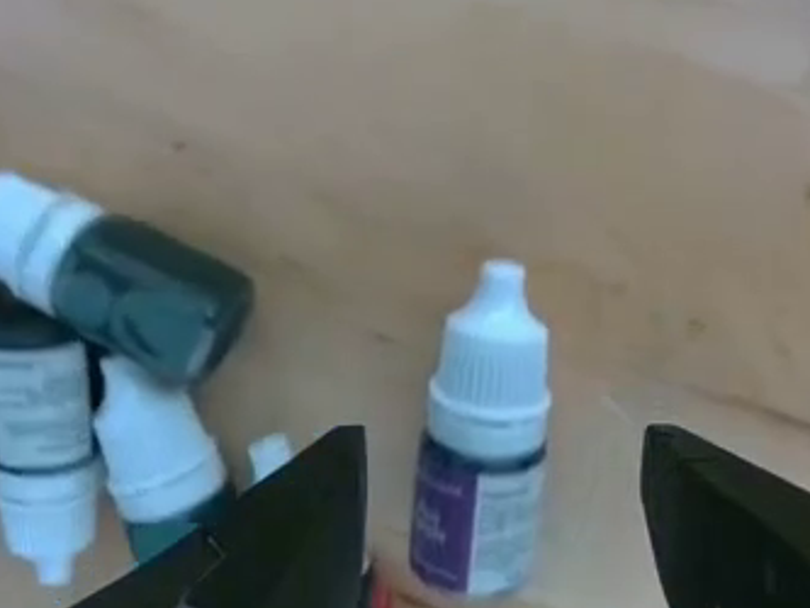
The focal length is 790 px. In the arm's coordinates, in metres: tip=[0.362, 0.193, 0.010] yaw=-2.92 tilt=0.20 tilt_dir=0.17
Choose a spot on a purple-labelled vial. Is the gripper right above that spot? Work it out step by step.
Purple-labelled vial: at (475, 426)
Spot straight below the gripper: (521, 461)
Error right in the image ≈ -0.007 m
Error up in the image ≈ 0.005 m
Image right, in the arm's axes = (cos(yaw), sin(yaw)) = (cos(-2.92), sin(-2.92)) = (-0.976, -0.220)
Image up, in the arm's axes = (-sin(yaw), cos(yaw)) = (0.220, -0.976)
Move = error right · image right + error up · image up = -0.007 · (-0.976, -0.220) + 0.005 · (0.220, -0.976) = (0.008, -0.003) m
Goal = tip + move = (0.362, 0.193) + (0.008, -0.003) = (0.370, 0.190) m
Distance to move = √(0.008² + (-0.003)²) = 0.009 m
Lined up (within 0.02 m)? 0.009 < 0.02, so yes
